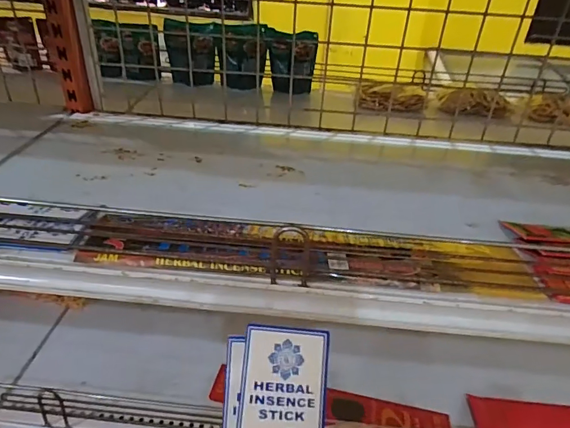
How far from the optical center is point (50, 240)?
14.38 inches

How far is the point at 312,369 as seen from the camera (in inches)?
10.71

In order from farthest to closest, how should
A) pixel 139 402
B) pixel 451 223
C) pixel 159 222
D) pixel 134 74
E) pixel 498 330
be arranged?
pixel 134 74, pixel 139 402, pixel 451 223, pixel 159 222, pixel 498 330

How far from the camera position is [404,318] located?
0.341 metres

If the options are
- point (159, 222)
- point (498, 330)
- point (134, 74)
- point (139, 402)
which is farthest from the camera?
point (134, 74)

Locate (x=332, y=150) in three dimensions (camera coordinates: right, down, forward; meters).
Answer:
(0.063, -0.085, 0.560)

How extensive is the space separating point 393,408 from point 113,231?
418mm

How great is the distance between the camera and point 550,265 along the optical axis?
0.359m

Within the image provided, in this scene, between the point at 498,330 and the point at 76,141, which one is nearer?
the point at 498,330

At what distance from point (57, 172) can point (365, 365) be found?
47.7 cm

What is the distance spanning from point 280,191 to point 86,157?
0.252 m

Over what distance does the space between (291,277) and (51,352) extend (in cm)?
44.5

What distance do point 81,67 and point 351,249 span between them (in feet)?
1.674

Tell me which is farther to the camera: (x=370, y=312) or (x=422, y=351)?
(x=422, y=351)

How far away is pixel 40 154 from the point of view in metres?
0.518

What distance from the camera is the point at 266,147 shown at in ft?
1.830

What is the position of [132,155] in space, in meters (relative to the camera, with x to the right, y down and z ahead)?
(-0.195, -0.074, 0.534)

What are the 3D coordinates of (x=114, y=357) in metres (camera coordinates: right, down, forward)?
(-0.242, 0.204, 0.596)

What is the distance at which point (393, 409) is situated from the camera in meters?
0.547

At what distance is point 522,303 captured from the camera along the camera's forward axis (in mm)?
342

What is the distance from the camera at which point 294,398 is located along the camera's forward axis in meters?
0.264

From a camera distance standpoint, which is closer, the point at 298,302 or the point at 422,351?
the point at 298,302

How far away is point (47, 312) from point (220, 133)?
15.43 inches
